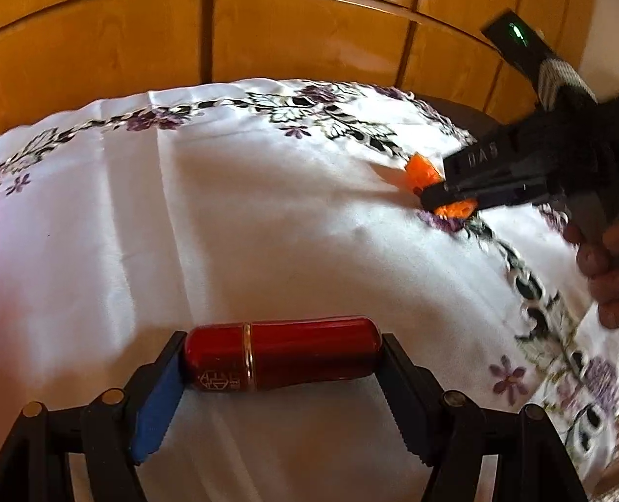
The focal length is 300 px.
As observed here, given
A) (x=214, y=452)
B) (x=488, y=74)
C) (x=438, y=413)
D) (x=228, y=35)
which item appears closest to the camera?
(x=438, y=413)

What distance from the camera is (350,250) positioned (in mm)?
177

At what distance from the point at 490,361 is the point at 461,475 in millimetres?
113

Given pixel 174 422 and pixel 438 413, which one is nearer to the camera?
pixel 438 413

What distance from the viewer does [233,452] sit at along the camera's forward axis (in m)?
0.09

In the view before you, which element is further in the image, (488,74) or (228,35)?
(488,74)

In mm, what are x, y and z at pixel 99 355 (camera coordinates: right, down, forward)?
(-90, 45, 101)

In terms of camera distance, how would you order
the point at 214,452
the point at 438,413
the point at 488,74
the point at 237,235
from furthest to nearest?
the point at 488,74, the point at 237,235, the point at 214,452, the point at 438,413

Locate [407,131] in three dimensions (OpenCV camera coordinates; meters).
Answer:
(0.120, -0.144, 0.331)

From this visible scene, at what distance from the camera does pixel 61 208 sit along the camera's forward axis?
0.15 m

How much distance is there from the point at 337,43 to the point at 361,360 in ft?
1.70

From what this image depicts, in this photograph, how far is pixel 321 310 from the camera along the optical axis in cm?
14.4

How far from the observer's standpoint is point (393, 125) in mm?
332

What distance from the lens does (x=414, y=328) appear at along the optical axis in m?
0.14

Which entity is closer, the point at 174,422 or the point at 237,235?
the point at 174,422

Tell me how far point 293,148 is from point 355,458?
9.20 inches

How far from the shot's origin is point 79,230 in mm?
144

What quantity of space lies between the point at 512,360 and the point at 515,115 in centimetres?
104.1

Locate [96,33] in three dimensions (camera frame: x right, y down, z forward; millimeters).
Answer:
(-280, -304, 250)

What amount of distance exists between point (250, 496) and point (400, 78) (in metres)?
0.67

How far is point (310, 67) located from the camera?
1.471 feet

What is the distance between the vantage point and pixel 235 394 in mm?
106

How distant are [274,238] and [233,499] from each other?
0.441 feet
